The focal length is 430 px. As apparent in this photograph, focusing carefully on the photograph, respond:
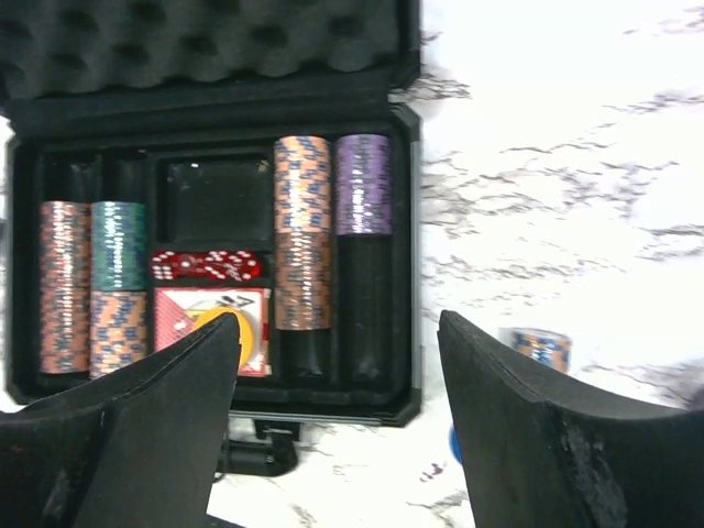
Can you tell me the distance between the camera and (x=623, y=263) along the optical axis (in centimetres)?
30.9

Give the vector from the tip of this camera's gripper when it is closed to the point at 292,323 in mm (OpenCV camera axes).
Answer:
(-38, 20, 149)

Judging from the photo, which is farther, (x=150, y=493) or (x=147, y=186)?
(x=147, y=186)

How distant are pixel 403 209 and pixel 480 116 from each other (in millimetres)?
101

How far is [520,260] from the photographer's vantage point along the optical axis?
32.0 centimetres

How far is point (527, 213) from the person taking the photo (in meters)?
0.320

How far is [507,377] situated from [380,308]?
0.236m

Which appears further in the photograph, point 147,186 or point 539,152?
point 147,186

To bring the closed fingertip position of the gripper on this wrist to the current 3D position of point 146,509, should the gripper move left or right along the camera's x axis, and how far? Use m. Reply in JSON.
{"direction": "left", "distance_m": 0.035}

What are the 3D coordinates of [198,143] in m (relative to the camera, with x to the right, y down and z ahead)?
(-0.117, -0.092, 0.321)

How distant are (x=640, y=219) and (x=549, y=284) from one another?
0.079 metres

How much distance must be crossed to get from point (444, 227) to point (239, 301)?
0.166m

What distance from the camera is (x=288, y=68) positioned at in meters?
0.290

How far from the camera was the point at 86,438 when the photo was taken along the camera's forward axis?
65 mm

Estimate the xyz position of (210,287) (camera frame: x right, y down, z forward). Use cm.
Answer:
(-11.1, 1.6, 33.0)

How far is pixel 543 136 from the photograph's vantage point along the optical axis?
31.8 cm

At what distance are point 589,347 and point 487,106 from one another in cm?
19.4

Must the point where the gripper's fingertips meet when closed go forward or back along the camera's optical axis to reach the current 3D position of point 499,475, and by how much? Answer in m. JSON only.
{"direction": "back", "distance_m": 0.062}

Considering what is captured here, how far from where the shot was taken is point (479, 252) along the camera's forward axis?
325 mm

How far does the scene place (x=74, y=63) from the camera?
0.302 meters

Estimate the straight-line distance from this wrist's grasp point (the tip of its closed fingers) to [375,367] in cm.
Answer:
18.3

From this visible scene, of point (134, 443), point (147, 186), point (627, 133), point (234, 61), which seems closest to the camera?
point (134, 443)

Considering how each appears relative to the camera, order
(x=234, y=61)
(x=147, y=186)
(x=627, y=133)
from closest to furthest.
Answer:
(x=234, y=61) < (x=627, y=133) < (x=147, y=186)

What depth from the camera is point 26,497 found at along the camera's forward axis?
0.187 ft

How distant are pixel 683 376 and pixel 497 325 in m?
0.132

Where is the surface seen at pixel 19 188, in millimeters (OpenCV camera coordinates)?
(-265, -62, 335)
